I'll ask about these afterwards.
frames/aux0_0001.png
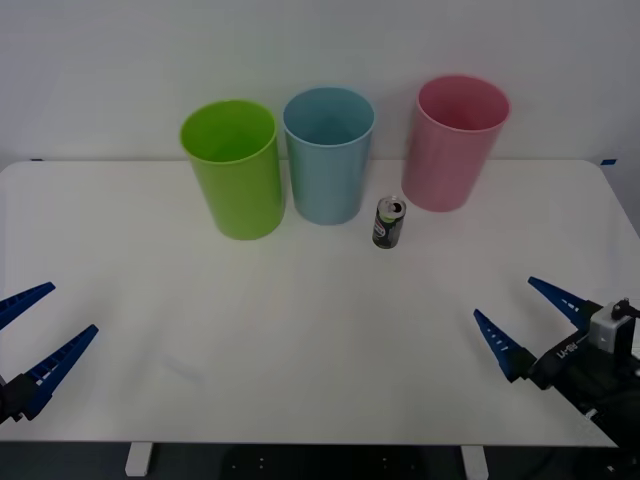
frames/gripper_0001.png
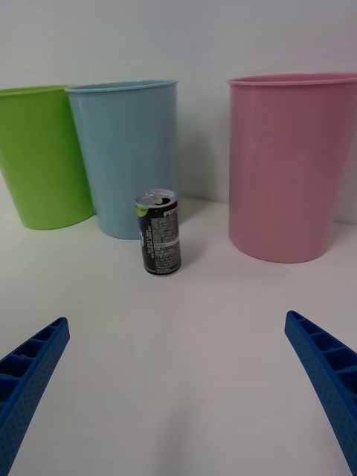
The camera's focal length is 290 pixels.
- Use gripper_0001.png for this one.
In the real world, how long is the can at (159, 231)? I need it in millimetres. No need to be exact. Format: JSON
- {"result_mm": 112}
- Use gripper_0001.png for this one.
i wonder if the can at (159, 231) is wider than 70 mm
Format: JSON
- {"result": false}
